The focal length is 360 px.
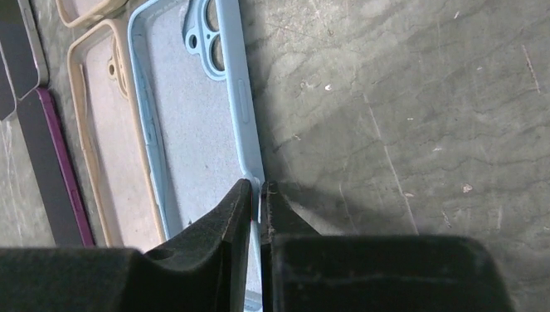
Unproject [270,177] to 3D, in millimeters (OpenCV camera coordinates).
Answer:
(-2, 9, 158)

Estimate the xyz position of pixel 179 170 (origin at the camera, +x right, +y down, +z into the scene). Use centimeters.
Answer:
(-5.1, 0.8, 19.1)

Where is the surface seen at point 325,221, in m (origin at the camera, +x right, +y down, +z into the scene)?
(0.020, 0.026, 0.144)

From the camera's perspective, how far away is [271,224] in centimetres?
9.4

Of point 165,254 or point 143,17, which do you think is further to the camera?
point 143,17

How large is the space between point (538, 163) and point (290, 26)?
0.301 ft

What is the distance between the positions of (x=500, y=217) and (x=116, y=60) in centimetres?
20.7

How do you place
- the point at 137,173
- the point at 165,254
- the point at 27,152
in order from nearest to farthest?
1. the point at 165,254
2. the point at 137,173
3. the point at 27,152

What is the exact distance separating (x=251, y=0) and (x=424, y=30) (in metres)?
0.071

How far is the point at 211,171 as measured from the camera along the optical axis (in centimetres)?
17.5

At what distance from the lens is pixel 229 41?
0.471 feet

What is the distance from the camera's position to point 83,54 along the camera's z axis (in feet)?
0.772

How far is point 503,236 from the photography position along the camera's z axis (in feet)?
0.348

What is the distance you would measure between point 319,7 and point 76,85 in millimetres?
187

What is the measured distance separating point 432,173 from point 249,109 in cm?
7.5

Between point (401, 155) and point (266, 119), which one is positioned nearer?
point (401, 155)

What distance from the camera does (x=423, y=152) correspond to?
0.115 metres

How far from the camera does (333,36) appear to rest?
0.414 ft

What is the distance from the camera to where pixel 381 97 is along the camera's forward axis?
0.120 m

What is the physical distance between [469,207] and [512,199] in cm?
1.2

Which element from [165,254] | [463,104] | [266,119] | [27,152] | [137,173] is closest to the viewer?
[165,254]

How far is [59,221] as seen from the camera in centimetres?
31.0

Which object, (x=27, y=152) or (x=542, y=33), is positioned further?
(x=27, y=152)
